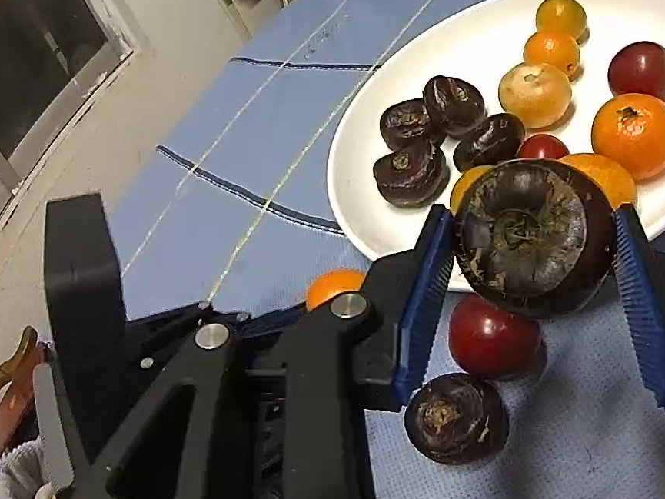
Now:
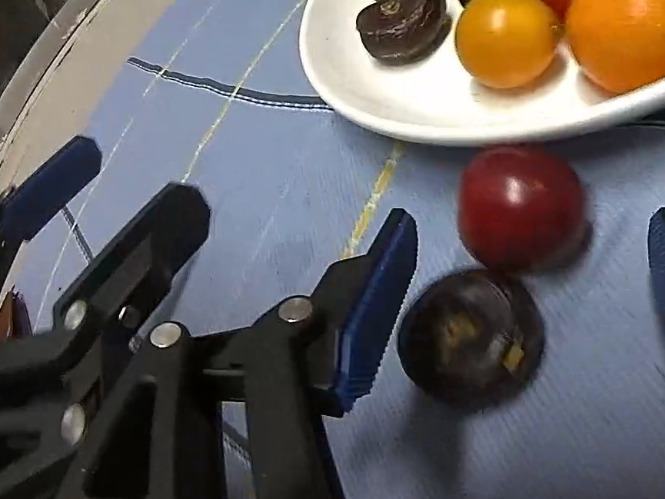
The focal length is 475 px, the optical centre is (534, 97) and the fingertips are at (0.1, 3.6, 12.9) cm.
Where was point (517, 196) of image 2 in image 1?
[490, 331]
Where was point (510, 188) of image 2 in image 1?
[486, 325]
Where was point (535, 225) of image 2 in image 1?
[502, 350]
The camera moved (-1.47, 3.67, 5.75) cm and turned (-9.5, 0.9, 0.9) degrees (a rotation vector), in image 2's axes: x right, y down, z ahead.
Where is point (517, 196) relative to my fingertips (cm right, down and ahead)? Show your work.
Match in image 1: (490, 331)
Lens distortion: too large to triangulate
Depth ≈ 12.5 cm
Right of the camera = (x − centre x) × depth ÷ focal length = (517 − 534) × 12.5 ÷ 475 = -0.4 cm
Down from the camera = (y − centre y) × depth ÷ focal length = (196 − 97) × 12.5 ÷ 475 = 2.6 cm
Offset = (right, down, depth) − fingertips = (-0.4, 2.6, 12.5) − (0.1, 3.6, 12.9) = (-0.5, -1.0, -0.4) cm
Is that point where the fingertips would close? maybe
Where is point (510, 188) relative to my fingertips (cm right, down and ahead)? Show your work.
Match in image 1: (486, 325)
Lens distortion: too large to triangulate
Depth ≈ 12.6 cm
Right of the camera = (x − centre x) × depth ÷ focal length = (510 − 534) × 12.6 ÷ 475 = -0.6 cm
Down from the camera = (y − centre y) × depth ÷ focal length = (188 − 97) × 12.6 ÷ 475 = 2.4 cm
Offset = (right, down, depth) − fingertips = (-0.6, 2.4, 12.6) − (0.1, 3.6, 12.9) = (-0.7, -1.2, -0.3) cm
Is that point where the fingertips would close? maybe
